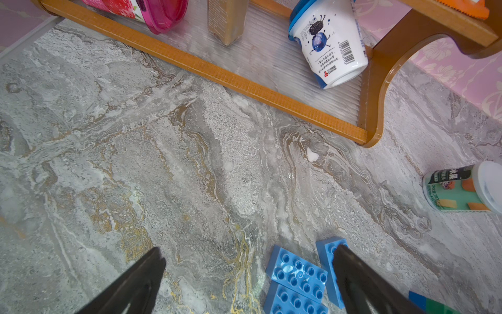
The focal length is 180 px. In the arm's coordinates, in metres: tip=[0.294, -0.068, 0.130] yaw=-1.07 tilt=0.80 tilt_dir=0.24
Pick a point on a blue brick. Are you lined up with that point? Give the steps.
Blue brick: pixel (300, 276)
Where the gripper would land if it went straight down: (222, 231)
Error right in the image ≈ 0.086 m
Error up in the image ≈ -0.043 m
Image right, in the arm's axes = (cos(yaw), sin(yaw)) = (cos(-1.07), sin(-1.07)) = (0.480, -0.877)
Image up, in the arm's axes = (-sin(yaw), cos(yaw)) = (0.877, 0.480)
Move = error right * image right + error up * image up = 0.086 * (0.480, -0.877) + (-0.043) * (0.877, 0.480) = (0.004, -0.096) m
Target = tip + move = (0.294, -0.068) + (0.004, -0.096) = (0.298, -0.164) m
Length of the move = sqrt(0.004^2 + (-0.096)^2) = 0.096 m
Lined up (within 0.02 m)? 0.096 >= 0.02, so no
